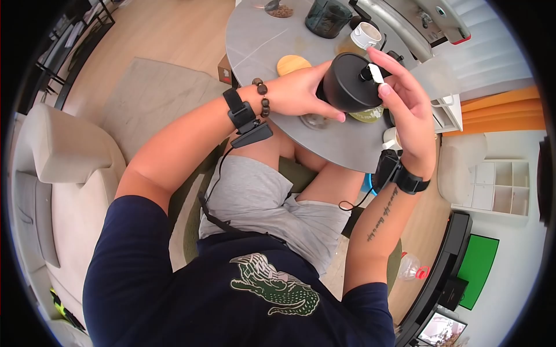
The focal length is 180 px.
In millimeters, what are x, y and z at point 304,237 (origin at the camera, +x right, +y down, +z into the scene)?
(74, 169, 521)

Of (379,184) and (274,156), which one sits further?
(274,156)

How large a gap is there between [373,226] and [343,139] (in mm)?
201

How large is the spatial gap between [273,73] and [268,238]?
41.8cm

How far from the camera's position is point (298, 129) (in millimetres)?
364

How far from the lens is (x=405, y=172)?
0.779 ft

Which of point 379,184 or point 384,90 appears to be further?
point 379,184

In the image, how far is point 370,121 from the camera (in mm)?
375

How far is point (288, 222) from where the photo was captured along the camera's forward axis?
1.695ft

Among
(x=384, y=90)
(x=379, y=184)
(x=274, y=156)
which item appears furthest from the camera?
(x=274, y=156)

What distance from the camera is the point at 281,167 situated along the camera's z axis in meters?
0.671

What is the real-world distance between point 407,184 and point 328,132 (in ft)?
0.677

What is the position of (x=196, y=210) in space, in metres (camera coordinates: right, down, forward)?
(-0.286, 0.099, 0.560)

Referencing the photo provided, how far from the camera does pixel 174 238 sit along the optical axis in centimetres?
85.6

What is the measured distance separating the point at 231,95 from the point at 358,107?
192 millimetres

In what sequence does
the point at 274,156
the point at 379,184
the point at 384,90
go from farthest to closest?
1. the point at 274,156
2. the point at 379,184
3. the point at 384,90

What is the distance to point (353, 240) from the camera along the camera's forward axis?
0.362m

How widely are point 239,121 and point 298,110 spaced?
0.091m

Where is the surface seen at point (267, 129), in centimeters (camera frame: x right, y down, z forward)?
(-2.0, -8.6, 28.0)

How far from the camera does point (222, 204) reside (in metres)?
0.477

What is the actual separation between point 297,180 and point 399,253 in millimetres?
460

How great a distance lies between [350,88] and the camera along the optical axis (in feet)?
0.647
